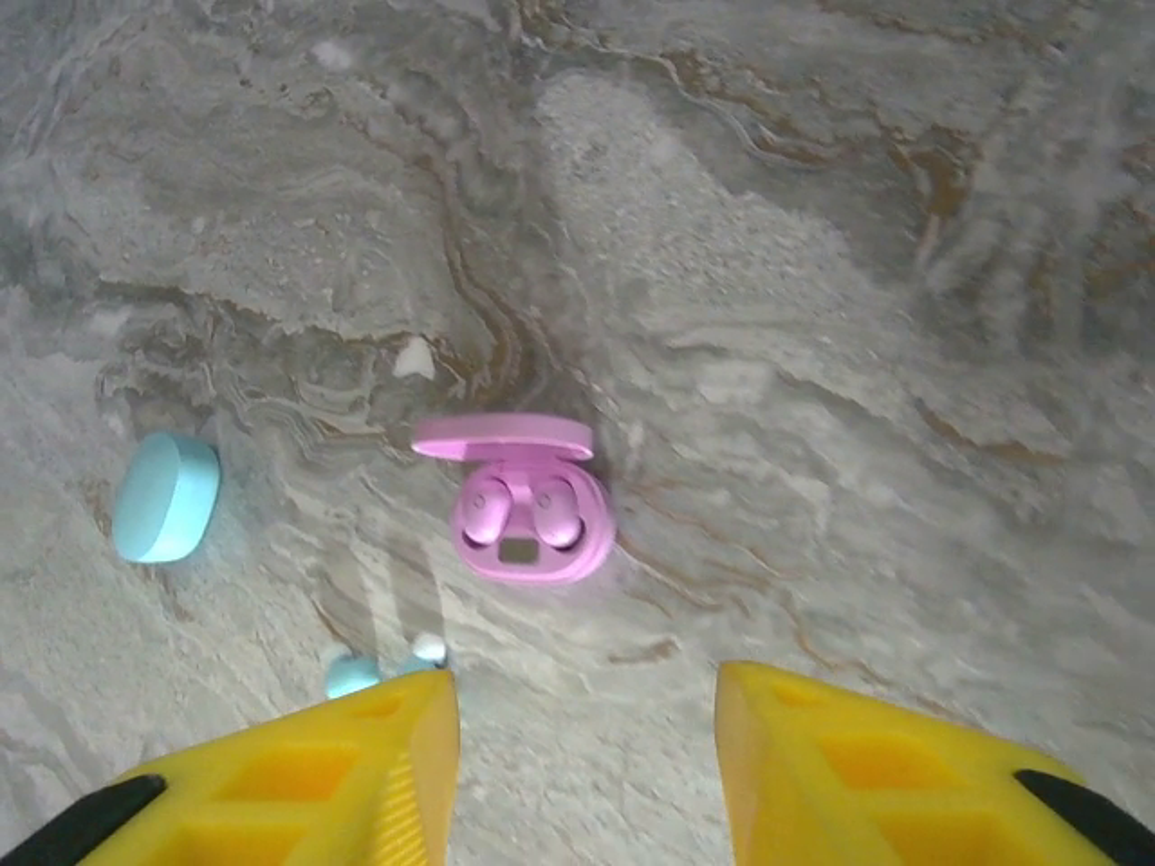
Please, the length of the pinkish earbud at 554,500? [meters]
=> I'd put the pinkish earbud at 554,500 at 0.022 meters.
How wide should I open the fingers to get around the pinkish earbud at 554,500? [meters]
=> About 0.015 meters.
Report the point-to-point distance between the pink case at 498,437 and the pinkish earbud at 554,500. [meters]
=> approx 0.034 meters
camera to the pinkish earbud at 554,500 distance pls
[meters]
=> Roughly 0.224 meters.
